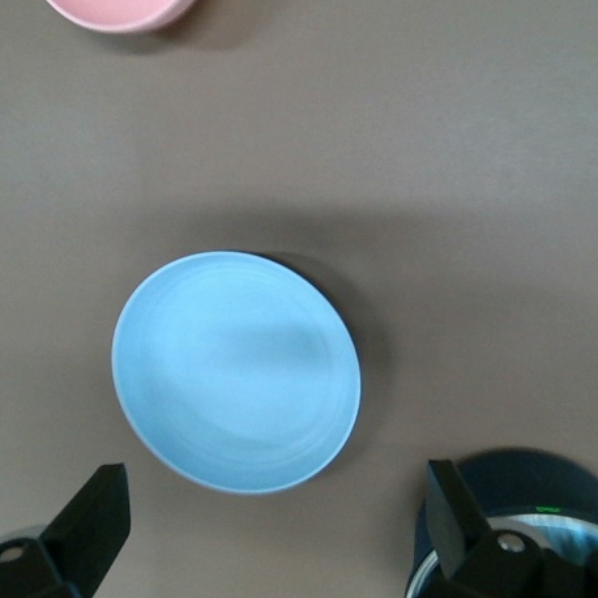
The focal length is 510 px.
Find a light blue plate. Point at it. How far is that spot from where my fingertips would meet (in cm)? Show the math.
Where the fingertips would meet: pixel (278, 470), depth ~ 16.4 cm
Light blue plate: pixel (236, 372), depth ~ 41.7 cm
Ahead = object depth - fingertip depth = 41.7 - 16.4 = 25.3 cm
Right of the fingertips ~ -5.1 cm
Down from the fingertips ~ 1.1 cm
Total distance = sqrt(ahead**2 + right**2 + down**2) = sqrt(25.3**2 + (-5.1)**2 + 1.1**2) = 25.8 cm
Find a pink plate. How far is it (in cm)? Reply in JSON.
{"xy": [101, 0], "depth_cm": 35.8}
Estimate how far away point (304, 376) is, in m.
0.403
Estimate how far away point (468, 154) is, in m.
0.346
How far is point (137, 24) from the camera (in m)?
0.328
